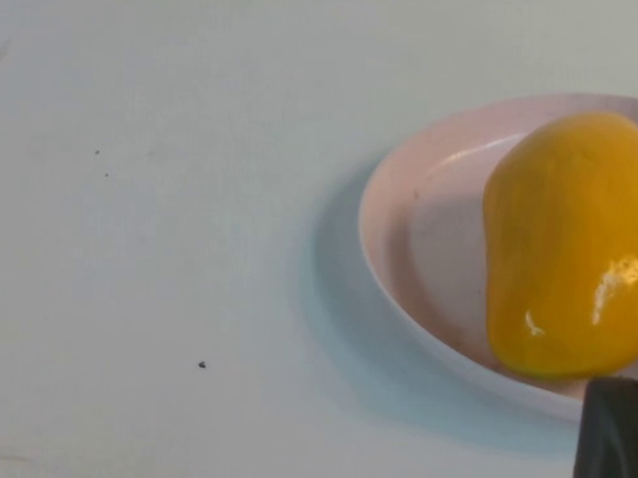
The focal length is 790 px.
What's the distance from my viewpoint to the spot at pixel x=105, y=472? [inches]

10.0

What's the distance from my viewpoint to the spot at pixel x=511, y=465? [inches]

9.7

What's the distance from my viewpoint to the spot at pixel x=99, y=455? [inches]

10.3

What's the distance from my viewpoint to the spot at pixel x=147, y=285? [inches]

12.7

